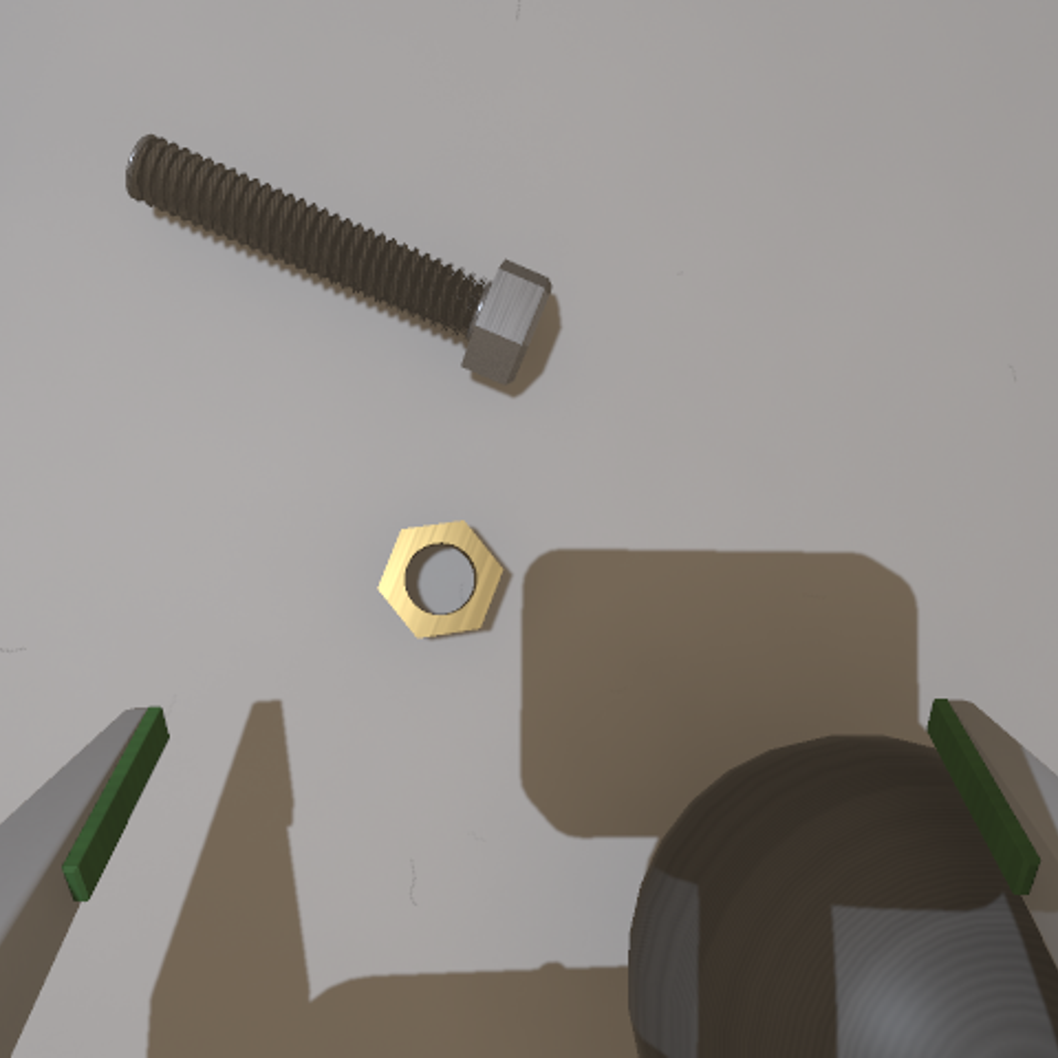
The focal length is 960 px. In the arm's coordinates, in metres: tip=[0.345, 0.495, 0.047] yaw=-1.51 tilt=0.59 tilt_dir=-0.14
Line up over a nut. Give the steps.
Nut: at (479, 560)
Spot straight below the gripper: (511, 683)
Gap right in the image ≈ -0.007 m
Gap up in the image ≈ 0.022 m
Image right, in the arm's axes = (cos(yaw), sin(yaw)) = (cos(-1.51), sin(-1.51)) = (0.061, -0.998)
Image up, in the arm's axes = (-sin(yaw), cos(yaw)) = (0.998, 0.061)
Move = gap right × image right + gap up × image up = -0.007 × (0.061, -0.998) + 0.022 × (0.998, 0.061) = (0.022, 0.008) m
New position = tip + move = (0.345, 0.495) + (0.022, 0.008) = (0.367, 0.503) m
Length of the move = √(0.022² + 0.008²) = 0.023 m
Already lined up (within 0.02 m)? 0.023 ≥ 0.02, so no
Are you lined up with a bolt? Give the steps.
Bolt: at (344, 254)
Spot straight below the gripper: (511, 683)
Gap right in the image ≈ -0.030 m
Gap up in the image ≈ 0.075 m
Image right, in the arm's axes = (cos(yaw), sin(yaw)) = (cos(-1.51), sin(-1.51)) = (0.061, -0.998)
Image up, in the arm's axes = (-sin(yaw), cos(yaw)) = (0.998, 0.061)
Move = gap right × image right + gap up × image up = -0.030 × (0.061, -0.998) + 0.075 × (0.998, 0.061) = (0.073, 0.035) m
New position = tip + move = (0.345, 0.495) + (0.073, 0.035) = (0.418, 0.530) m
Length of the move = √(0.073² + 0.035²) = 0.081 m
Lined up (within 0.02 m)? 0.081 ≥ 0.02, so no
